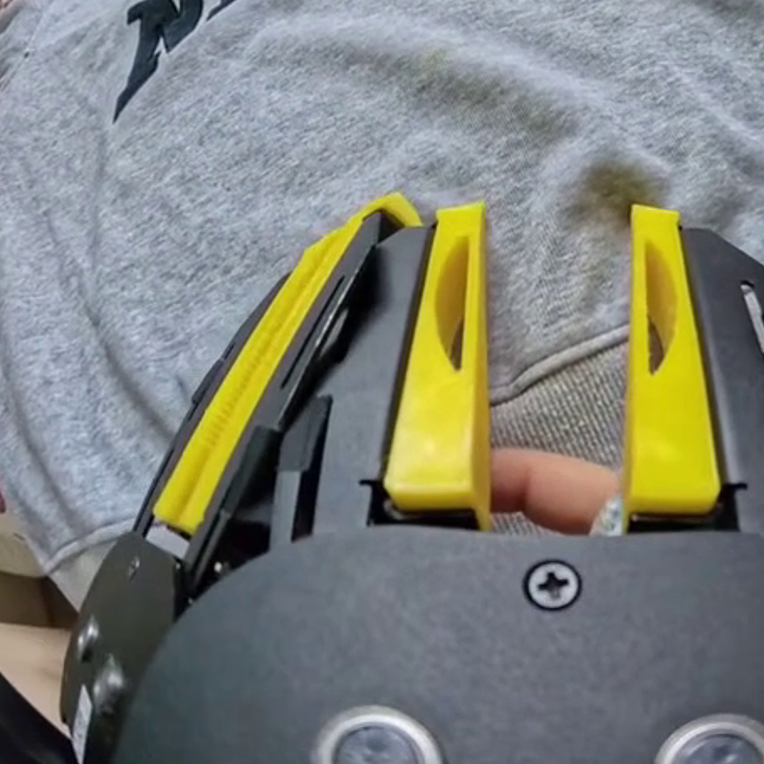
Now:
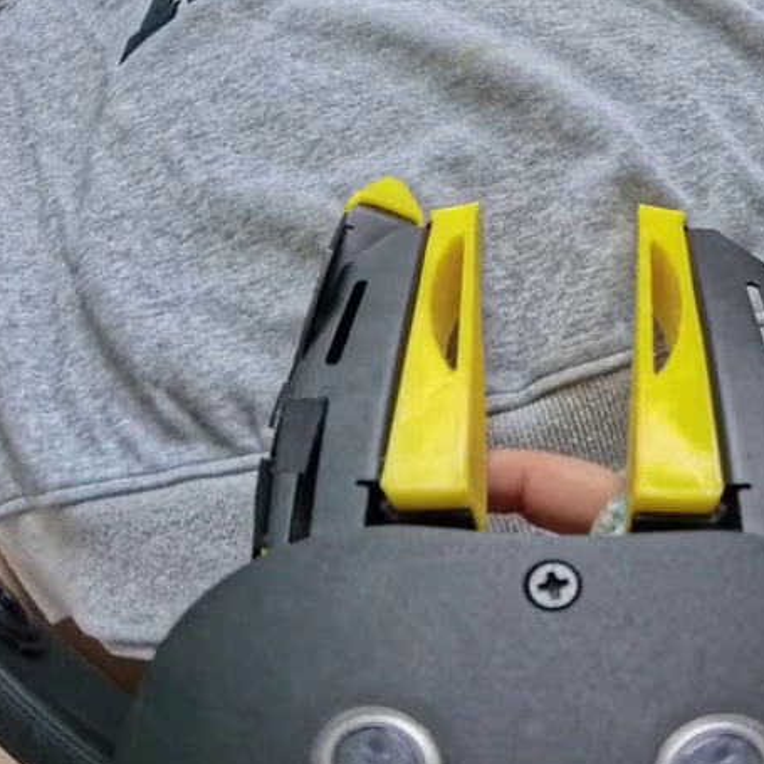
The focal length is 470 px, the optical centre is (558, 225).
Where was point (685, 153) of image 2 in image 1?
[660, 120]
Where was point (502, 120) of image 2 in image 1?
[471, 117]
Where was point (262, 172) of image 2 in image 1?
[252, 206]
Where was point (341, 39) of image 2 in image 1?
[311, 64]
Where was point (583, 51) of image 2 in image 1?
[546, 35]
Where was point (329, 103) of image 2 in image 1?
[306, 128]
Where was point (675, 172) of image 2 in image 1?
[650, 139]
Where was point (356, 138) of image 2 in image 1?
[334, 158]
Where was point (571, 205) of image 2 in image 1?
[544, 193]
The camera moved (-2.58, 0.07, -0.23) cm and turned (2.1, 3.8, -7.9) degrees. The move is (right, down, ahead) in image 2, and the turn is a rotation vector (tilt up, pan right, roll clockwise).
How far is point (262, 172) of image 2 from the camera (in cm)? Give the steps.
Same point in image 1: (252, 206)
Lens distortion: too large to triangulate
Depth by eye ≈ 22.1 cm
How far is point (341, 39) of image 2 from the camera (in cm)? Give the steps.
Same point in image 1: (311, 64)
Lens distortion: too large to triangulate
Depth by eye ≈ 26.6 cm
